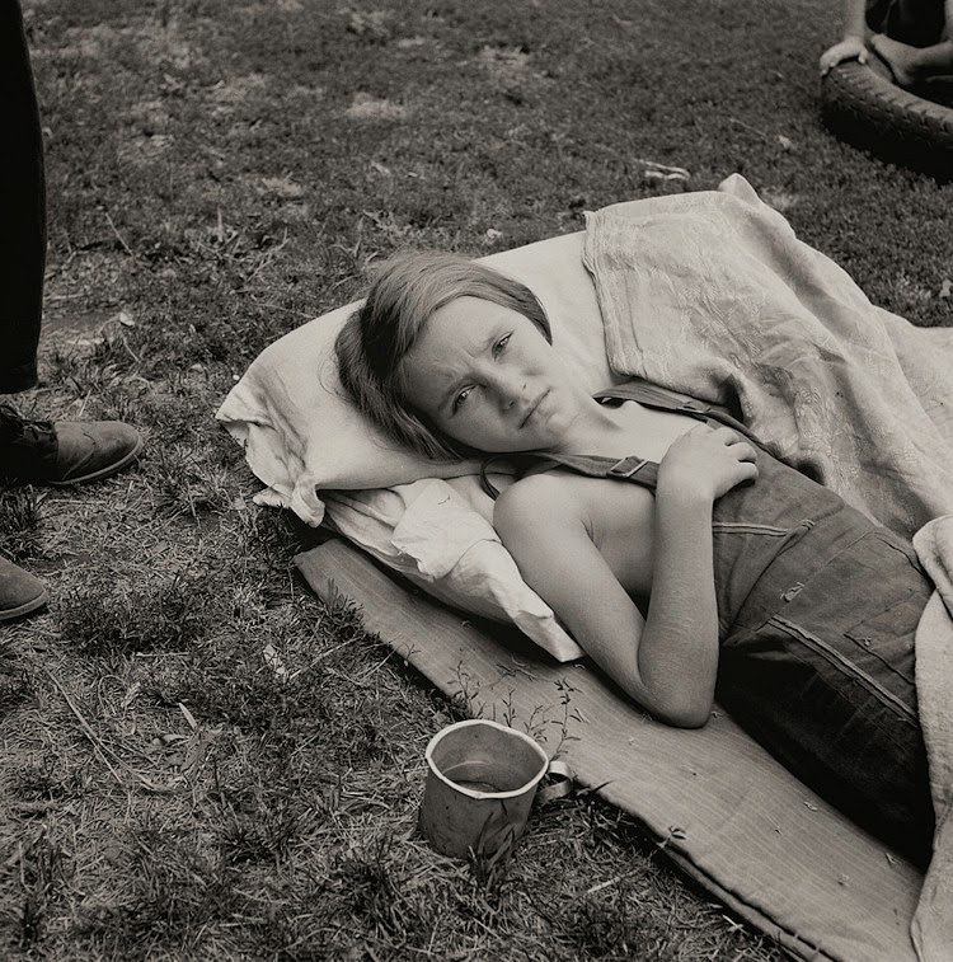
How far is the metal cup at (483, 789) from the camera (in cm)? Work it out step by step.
Endpoints: (485, 719), (486, 857)
True size ≈ 29.0 cm
Size in the image = sqrt((486 - 485)^2 + (857 - 719)^2) = 138 px
Focal length ≈ 1020 px
Depth = focal length * true size / size in the image = 1020 * 29.0 / 138 = 214.3 cm
